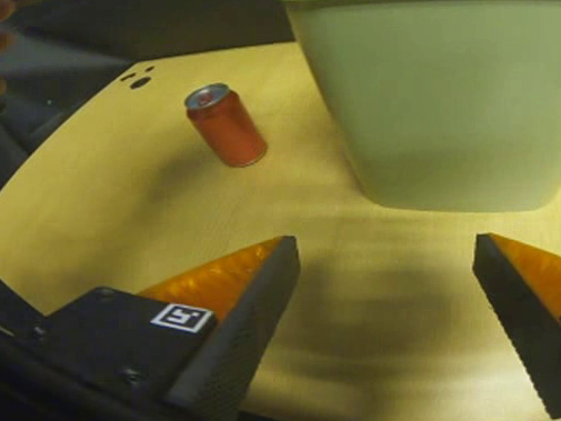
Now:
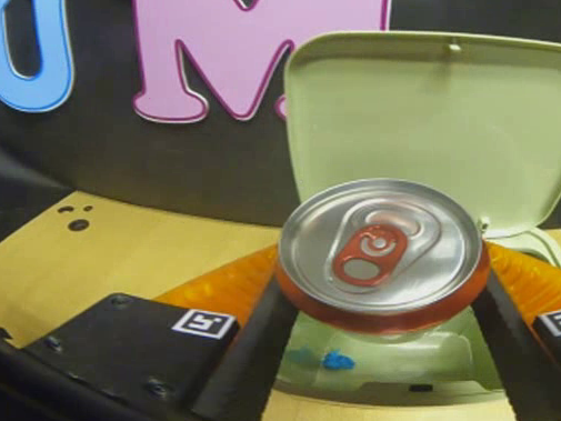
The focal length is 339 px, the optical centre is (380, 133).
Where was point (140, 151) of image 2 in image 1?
out of view
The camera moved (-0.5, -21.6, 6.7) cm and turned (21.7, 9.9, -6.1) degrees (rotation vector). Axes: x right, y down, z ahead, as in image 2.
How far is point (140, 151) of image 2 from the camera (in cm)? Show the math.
Same point in image 1: out of view, so can't triangulate
Estimated depth ~ 45.4 cm
